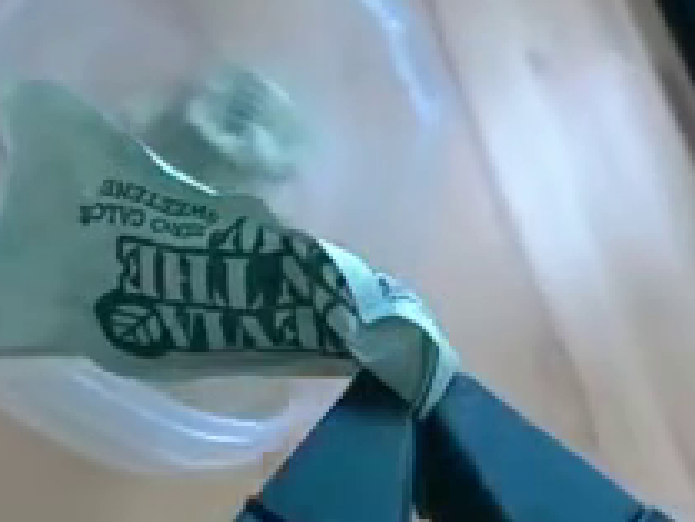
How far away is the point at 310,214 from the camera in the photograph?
290mm

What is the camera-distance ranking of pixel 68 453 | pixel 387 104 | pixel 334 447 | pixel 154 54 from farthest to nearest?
1. pixel 387 104
2. pixel 154 54
3. pixel 68 453
4. pixel 334 447

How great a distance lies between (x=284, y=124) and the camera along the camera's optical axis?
11.57 inches

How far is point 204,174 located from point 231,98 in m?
0.030

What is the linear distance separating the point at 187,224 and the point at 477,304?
0.209 metres

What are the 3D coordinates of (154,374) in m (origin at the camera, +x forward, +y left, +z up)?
(0.110, 0.020, -0.011)

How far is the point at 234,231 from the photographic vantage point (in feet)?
0.364

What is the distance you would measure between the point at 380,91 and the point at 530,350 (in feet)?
0.301

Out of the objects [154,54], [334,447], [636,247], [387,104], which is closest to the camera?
[334,447]

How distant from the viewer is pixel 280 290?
0.355 ft

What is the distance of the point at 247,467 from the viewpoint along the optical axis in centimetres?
24.7

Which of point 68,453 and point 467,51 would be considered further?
point 467,51

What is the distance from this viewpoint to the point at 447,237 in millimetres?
320

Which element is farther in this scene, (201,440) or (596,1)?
(596,1)

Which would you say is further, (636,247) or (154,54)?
(636,247)

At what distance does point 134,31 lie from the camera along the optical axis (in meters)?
0.288

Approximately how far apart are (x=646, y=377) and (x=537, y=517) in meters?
0.276

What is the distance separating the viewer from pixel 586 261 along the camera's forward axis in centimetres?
35.2

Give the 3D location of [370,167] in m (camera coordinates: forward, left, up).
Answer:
(0.316, -0.007, 0.027)

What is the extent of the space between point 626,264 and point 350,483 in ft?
0.979

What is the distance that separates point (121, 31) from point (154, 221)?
18.4cm

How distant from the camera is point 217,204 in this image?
0.368 feet

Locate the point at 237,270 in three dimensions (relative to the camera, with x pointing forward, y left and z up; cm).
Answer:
(11.0, 1.1, -0.1)
